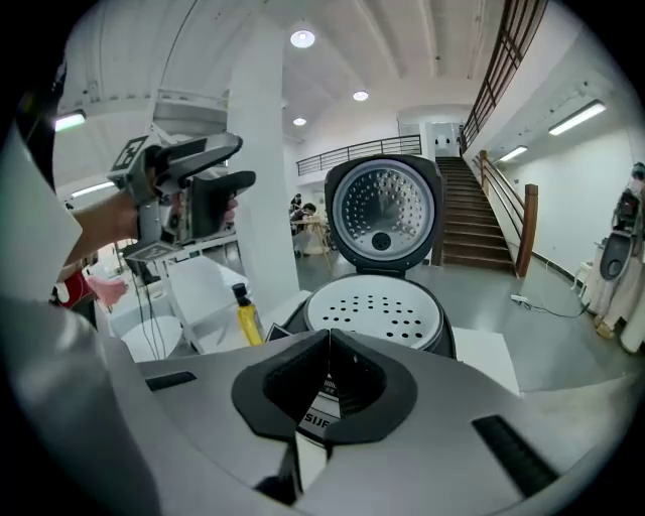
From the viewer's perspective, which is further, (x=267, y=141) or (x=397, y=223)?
(x=267, y=141)

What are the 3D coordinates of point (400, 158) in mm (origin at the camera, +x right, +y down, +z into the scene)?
(144, -203, 269)

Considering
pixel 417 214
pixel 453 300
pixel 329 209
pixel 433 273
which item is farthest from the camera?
pixel 433 273

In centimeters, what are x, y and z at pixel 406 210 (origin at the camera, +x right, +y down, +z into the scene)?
(17.2, -10.5, 32.1)

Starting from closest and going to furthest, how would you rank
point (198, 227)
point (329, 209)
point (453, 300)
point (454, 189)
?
point (198, 227) → point (329, 209) → point (453, 300) → point (454, 189)

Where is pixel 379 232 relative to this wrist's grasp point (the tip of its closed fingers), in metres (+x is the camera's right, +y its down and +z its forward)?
(0.125, -0.111, 0.255)

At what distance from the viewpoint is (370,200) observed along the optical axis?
343 mm

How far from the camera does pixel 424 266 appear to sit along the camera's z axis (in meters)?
2.018

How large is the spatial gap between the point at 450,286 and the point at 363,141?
655.0cm

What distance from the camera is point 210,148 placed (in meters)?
0.121

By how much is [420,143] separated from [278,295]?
266.81 inches

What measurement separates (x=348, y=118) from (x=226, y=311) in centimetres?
788.9

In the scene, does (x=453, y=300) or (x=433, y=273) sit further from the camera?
(x=433, y=273)

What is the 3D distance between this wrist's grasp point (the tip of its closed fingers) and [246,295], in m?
0.313

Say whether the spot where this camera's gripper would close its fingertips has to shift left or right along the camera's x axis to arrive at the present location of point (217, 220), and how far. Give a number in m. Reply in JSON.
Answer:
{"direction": "left", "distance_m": 0.158}

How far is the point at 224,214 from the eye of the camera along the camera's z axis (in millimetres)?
193

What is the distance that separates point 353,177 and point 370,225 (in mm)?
120

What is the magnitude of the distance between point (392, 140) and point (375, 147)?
750 mm

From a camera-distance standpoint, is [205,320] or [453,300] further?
[453,300]

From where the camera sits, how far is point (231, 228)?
0.881 m

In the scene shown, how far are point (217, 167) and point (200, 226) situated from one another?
853mm

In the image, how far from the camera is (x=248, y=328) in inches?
13.14

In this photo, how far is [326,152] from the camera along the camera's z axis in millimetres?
6157

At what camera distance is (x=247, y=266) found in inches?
32.20

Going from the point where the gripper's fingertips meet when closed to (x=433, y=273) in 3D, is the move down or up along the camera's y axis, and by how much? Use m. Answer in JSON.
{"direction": "down", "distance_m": 0.182}

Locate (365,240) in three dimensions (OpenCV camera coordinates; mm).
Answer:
(86, -39, 378)

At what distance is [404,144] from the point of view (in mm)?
4787
